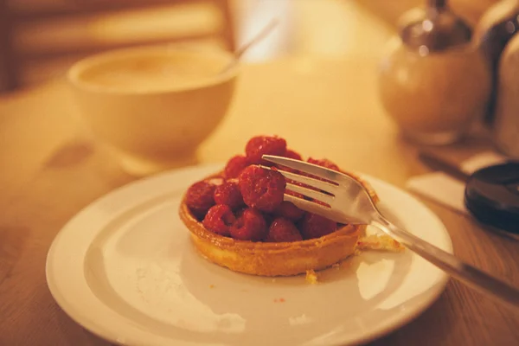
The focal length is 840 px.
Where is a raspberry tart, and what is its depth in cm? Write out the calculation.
Location: (262, 217)
Endpoints: (186, 191), (354, 250)
Size in pixels = √((354 - 186)² + (250 - 191)²) = 178 px
Physical size ≈ 9.1 cm
Depth = focal length × physical size / size in pixels = 840 × 9.1 / 178 = 42.9 cm
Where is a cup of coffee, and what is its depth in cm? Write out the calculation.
Location: (154, 101)
Endpoints: (80, 108), (232, 96)
Size in pixels = √((232 - 80)² + (108 - 96)²) = 152 px
Physical size ≈ 10.1 cm
Depth = focal length × physical size / size in pixels = 840 × 10.1 / 152 = 55.8 cm
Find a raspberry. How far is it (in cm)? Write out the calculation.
Location: (261, 188)
Endpoints: (241, 172), (280, 202)
Size in pixels = √((280 - 241)² + (202 - 172)²) = 49 px
Physical size ≈ 2.5 cm
Depth = focal length × physical size / size in pixels = 840 × 2.5 / 49 = 42.9 cm
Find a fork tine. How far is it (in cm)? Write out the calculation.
Location: (305, 167)
Endpoints: (263, 156), (341, 177)
Size in pixels = √((341 - 263)² + (177 - 156)²) = 81 px
Physical size ≈ 4.2 cm
Depth = focal length × physical size / size in pixels = 840 × 4.2 / 81 = 43.6 cm
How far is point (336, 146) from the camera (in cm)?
60.4
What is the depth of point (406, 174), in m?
0.553
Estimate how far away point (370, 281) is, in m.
0.412
